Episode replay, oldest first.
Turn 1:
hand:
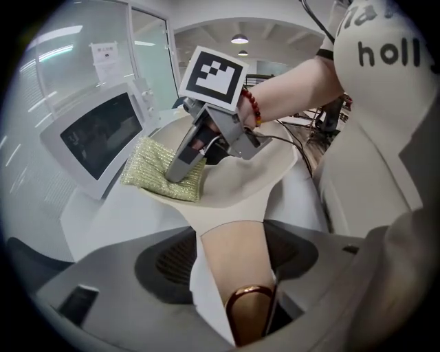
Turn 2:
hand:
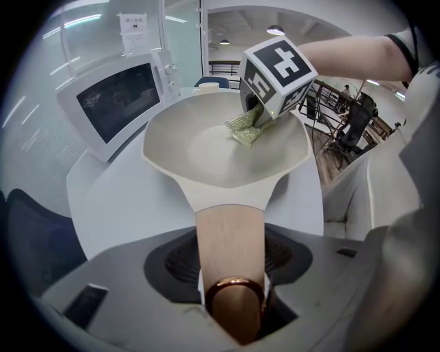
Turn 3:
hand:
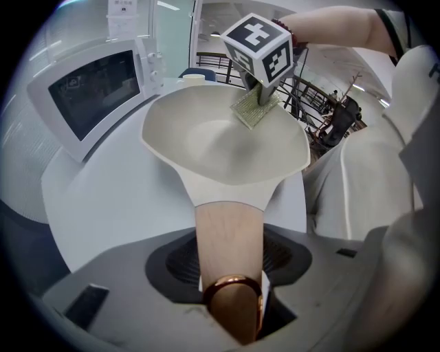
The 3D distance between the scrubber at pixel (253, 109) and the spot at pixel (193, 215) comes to 28.8 centimeters.
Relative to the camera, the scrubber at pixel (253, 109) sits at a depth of 25.1 centimeters.
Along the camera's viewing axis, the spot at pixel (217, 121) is 28.8 centimeters out.
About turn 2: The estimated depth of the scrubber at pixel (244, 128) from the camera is 25.1 centimeters.
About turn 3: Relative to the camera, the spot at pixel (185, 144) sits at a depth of 18.7 centimeters.
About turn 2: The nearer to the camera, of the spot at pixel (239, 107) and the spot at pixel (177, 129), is the spot at pixel (177, 129).
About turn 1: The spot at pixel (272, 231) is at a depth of 8.9 centimeters.
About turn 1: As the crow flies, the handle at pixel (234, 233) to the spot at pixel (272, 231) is 3.9 centimeters.
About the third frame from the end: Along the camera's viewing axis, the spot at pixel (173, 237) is 7.6 centimeters out.
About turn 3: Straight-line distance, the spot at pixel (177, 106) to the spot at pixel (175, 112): 1.7 centimeters.
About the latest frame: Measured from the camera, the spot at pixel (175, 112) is 22.0 centimeters away.
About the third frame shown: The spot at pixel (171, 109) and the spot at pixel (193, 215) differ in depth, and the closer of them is the spot at pixel (193, 215).
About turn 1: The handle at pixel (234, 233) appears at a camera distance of 8.1 centimeters.
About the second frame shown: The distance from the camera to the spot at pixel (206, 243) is 8.0 centimeters.
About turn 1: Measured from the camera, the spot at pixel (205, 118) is 11.5 centimeters away.
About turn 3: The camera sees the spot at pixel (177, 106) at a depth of 21.7 centimeters.
